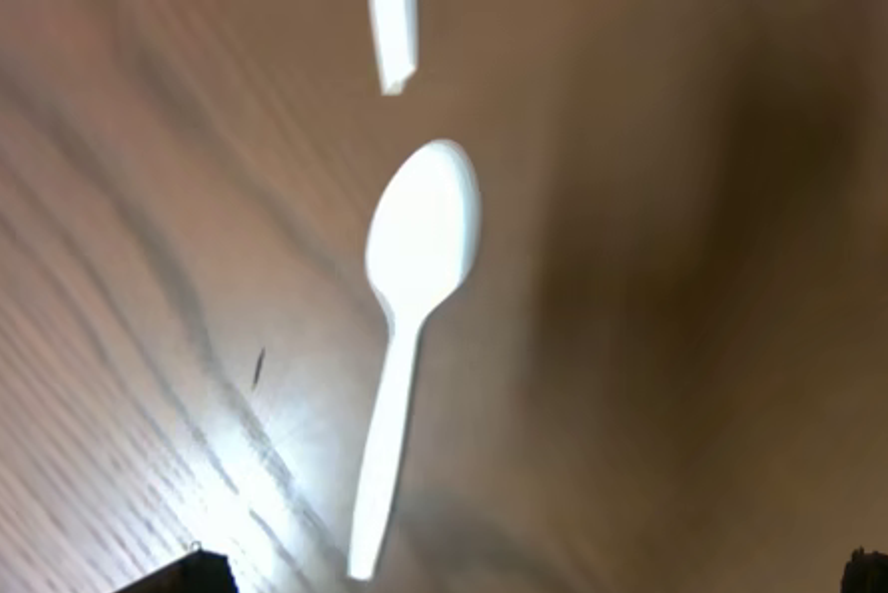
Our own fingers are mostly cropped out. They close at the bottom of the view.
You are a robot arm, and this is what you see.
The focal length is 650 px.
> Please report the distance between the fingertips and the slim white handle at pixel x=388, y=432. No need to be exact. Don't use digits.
One hundred sixty-two millimetres.
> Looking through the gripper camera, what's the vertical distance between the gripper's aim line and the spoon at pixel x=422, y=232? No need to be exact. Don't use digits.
Eight millimetres up.
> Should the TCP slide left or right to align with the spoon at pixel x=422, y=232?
Left.
